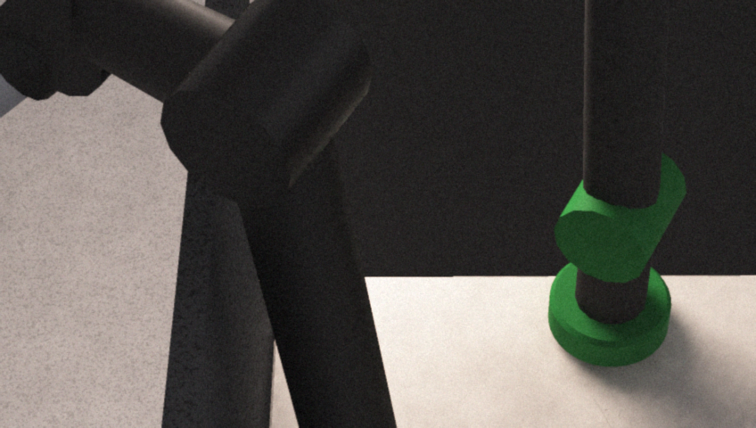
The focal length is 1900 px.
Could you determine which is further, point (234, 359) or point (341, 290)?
point (234, 359)

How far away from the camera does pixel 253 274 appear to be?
4.880 ft

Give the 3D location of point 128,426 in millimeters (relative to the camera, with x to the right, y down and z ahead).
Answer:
(-324, 276, 2465)

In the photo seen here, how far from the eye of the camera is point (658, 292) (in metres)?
1.635

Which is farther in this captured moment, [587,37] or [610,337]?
[610,337]

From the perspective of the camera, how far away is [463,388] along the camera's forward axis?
1.615 meters

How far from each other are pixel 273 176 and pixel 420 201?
3.336 feet

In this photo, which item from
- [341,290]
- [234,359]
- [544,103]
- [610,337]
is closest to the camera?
[341,290]

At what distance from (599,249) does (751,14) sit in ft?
1.476

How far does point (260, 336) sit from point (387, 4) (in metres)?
0.448

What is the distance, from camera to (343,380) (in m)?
1.231

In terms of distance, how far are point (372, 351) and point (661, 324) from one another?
1.480ft

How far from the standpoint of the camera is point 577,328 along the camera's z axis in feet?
5.285

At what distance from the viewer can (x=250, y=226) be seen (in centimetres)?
114.6

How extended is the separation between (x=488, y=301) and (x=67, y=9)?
0.554 m

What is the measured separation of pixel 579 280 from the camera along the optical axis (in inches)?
63.14

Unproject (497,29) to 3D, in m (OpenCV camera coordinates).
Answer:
(0.118, -0.183, 1.886)

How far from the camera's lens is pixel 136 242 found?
267.4cm

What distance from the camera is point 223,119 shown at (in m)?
1.055

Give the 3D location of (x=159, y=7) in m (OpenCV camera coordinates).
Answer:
(-0.137, -0.129, 1.187)

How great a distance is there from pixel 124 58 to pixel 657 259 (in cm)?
107.6

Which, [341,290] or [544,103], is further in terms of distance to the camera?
[544,103]

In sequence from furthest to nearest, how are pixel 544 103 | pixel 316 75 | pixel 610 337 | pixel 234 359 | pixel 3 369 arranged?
pixel 3 369
pixel 544 103
pixel 610 337
pixel 234 359
pixel 316 75
